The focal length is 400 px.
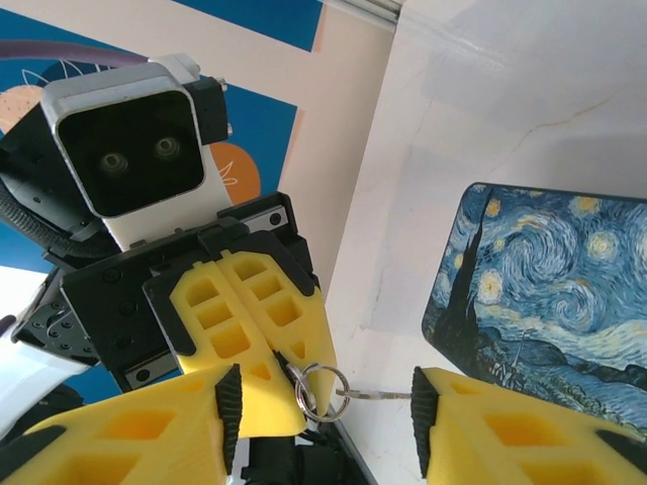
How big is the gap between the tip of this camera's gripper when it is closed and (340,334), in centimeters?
58.3

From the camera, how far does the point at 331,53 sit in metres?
0.784

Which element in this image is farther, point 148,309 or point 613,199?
point 613,199

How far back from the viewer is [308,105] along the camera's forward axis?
784mm

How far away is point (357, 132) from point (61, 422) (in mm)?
802

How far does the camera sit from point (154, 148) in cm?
13.3

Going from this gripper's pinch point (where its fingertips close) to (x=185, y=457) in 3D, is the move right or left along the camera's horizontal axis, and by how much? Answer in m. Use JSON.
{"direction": "left", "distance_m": 0.023}

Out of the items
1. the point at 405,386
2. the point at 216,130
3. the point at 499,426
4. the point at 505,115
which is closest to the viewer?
the point at 499,426

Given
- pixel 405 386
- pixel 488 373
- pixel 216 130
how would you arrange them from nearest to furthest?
pixel 216 130 → pixel 488 373 → pixel 405 386

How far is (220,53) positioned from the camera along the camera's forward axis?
728 mm

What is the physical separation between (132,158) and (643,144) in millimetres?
307

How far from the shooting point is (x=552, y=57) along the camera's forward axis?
0.352 metres

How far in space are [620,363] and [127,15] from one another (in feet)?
2.688

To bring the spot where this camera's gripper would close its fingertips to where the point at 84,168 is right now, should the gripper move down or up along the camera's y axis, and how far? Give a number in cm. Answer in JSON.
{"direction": "up", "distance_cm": 5.7}

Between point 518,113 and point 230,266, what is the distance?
34.8 centimetres

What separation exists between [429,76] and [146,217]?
1.712 feet

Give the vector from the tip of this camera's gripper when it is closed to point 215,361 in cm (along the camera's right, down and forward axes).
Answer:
(-3.2, 0.1, 2.3)

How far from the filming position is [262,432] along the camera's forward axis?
118 millimetres

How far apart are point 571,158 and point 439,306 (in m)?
0.158

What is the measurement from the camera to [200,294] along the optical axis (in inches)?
5.48

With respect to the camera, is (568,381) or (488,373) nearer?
(568,381)

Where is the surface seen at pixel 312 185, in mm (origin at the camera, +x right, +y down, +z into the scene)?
(-15, -113, 803)

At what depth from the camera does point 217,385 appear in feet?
0.258

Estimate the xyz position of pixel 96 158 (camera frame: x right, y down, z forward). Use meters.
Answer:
(-0.071, -0.026, 0.125)

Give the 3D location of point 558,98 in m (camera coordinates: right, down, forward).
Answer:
(0.204, -0.122, 0.335)

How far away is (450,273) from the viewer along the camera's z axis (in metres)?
0.301

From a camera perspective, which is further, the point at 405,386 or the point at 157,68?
the point at 405,386
